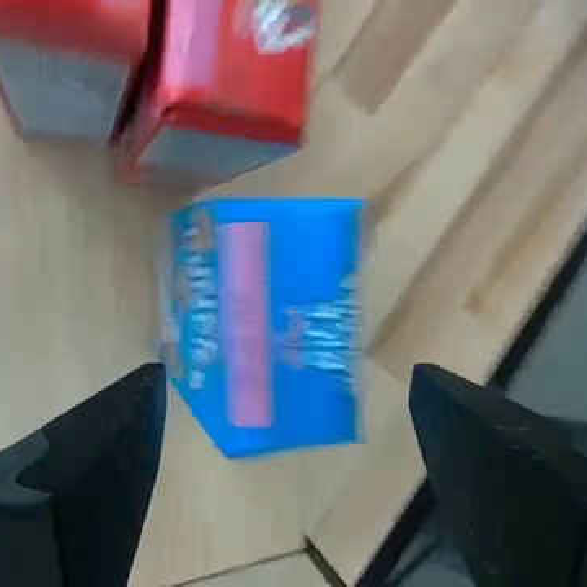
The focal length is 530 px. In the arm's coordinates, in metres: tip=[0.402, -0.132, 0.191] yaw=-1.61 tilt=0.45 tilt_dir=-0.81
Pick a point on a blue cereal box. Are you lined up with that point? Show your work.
Blue cereal box: at (261, 255)
Where the gripper would land: (250, 367)
Error right in the picture ≈ 0.003 m
Error up in the picture ≈ 0.029 m
Picture right, in the arm's axes = (cos(yaw), sin(yaw)) = (cos(-1.61), sin(-1.61)) = (-0.039, -0.999)
Picture up, in the arm's axes = (-sin(yaw), cos(yaw)) = (0.999, -0.039)
Move = error right × picture right + error up × picture up = 0.003 × (-0.039, -0.999) + 0.029 × (0.999, -0.039) = (0.029, -0.004) m
Goal = tip + move = (0.402, -0.132) + (0.029, -0.004) = (0.431, -0.136) m
Length of the move = √(0.029² + (-0.004)²) = 0.029 m
Lined up (within 0.02 m)? 0.029 ≥ 0.02, so no
